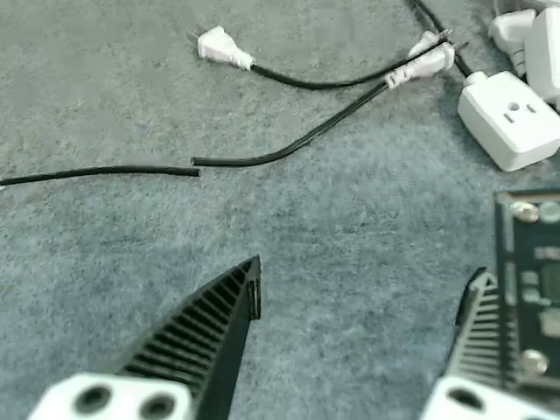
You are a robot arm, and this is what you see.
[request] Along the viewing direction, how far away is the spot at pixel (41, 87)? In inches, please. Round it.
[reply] About 12 in.
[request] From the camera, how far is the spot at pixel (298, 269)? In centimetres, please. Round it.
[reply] About 20 cm.
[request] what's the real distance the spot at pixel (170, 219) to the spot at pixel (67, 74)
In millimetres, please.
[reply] About 161 mm.
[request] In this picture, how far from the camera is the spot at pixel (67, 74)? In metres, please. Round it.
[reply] About 0.30 m.
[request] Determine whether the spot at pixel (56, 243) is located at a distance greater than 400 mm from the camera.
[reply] Nope.
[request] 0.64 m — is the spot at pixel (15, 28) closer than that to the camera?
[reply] Yep.
